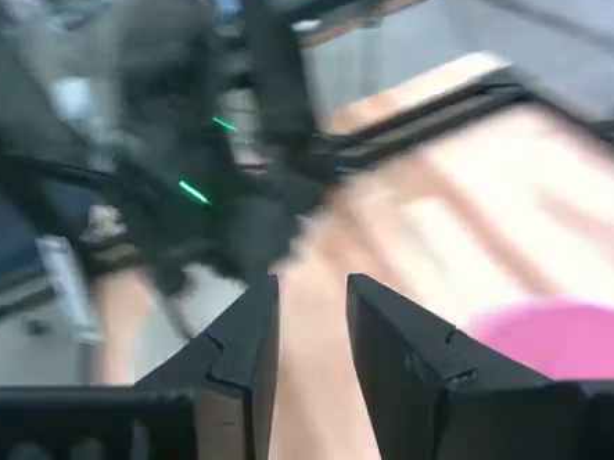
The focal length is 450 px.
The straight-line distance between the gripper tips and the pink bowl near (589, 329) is 0.248 metres.
